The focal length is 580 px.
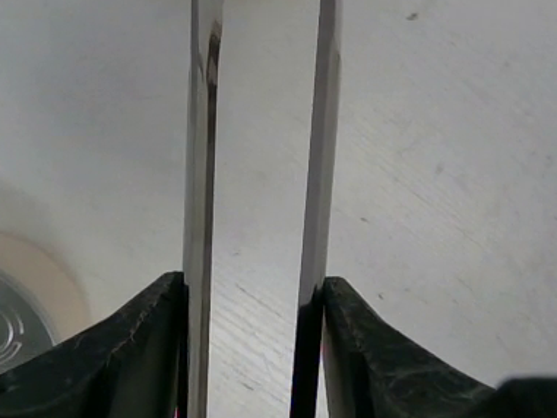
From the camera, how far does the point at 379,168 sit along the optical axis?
1.074ft

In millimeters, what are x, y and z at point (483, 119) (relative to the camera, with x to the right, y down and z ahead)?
(117, -51, 329)

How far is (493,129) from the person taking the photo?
1.083 ft

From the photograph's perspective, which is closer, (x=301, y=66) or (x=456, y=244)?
(x=301, y=66)

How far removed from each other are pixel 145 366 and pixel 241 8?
0.249 metres

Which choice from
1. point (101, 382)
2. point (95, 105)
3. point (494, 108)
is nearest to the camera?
point (101, 382)

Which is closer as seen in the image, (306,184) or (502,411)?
(502,411)

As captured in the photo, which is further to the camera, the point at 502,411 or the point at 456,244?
the point at 456,244

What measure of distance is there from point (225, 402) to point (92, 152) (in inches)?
6.48

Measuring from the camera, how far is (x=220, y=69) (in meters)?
0.311

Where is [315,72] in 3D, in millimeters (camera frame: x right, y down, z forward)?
(20, -74, 315)

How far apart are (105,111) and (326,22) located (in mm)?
128

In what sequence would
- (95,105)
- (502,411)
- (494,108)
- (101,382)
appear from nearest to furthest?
(502,411) → (101,382) → (95,105) → (494,108)

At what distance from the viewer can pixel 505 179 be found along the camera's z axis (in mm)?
335

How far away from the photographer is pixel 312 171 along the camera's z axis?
1.058 ft

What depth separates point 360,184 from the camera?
0.328 m

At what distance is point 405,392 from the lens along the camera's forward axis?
0.073 meters

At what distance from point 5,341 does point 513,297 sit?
0.982ft

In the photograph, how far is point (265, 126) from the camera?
318 mm

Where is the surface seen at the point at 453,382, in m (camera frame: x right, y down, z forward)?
(0.024, 0.024, 0.078)

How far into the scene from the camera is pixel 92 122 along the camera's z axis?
0.309m

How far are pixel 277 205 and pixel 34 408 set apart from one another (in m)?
0.267

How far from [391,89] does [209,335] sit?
0.174m
